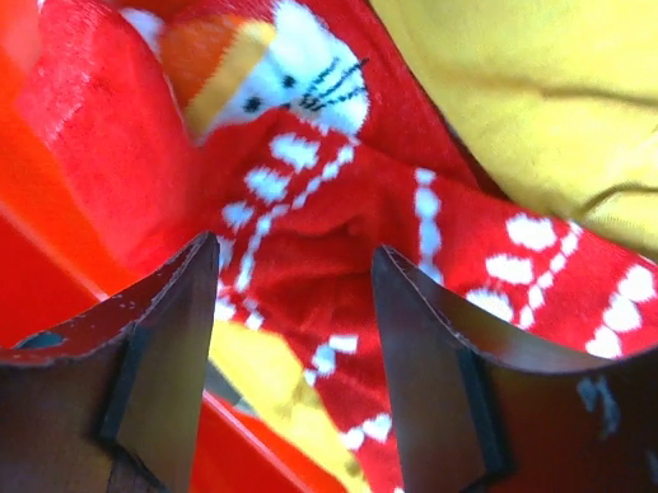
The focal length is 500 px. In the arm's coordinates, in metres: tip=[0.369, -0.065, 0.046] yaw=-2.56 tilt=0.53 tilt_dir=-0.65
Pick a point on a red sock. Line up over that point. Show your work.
Red sock: at (308, 201)
Where the gripper would land: (295, 254)
Gap right in the image ≈ 0.003 m
Gap up in the image ≈ 0.015 m
Image right, in the arm's axes = (cos(yaw), sin(yaw)) = (cos(-2.56), sin(-2.56)) = (-0.836, -0.549)
Image up, in the arm's axes = (-sin(yaw), cos(yaw)) = (0.549, -0.836)
Move = gap right × image right + gap up × image up = 0.003 × (-0.836, -0.549) + 0.015 × (0.549, -0.836) = (0.006, -0.014) m
Goal = tip + move = (0.369, -0.065) + (0.006, -0.014) = (0.375, -0.079) m
Distance to move = √(0.006² + (-0.014)²) = 0.015 m
Lined up already (within 0.02 m)? 0.015 < 0.02, so yes
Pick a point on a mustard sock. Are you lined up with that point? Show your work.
Mustard sock: at (499, 49)
Where the gripper would land: (295, 254)
Gap right in the image ≈ 0.056 m
Gap up in the image ≈ 0.059 m
Image right, in the arm's axes = (cos(yaw), sin(yaw)) = (cos(-2.56), sin(-2.56)) = (-0.836, -0.549)
Image up, in the arm's axes = (-sin(yaw), cos(yaw)) = (0.549, -0.836)
Move = gap right × image right + gap up × image up = 0.056 × (-0.836, -0.549) + 0.059 × (0.549, -0.836) = (-0.014, -0.080) m
Goal = tip + move = (0.369, -0.065) + (-0.014, -0.080) = (0.355, -0.145) m
Distance to move = √((-0.014)² + (-0.080)²) = 0.081 m
Lined up (within 0.02 m)? 0.081 ≥ 0.02, so no
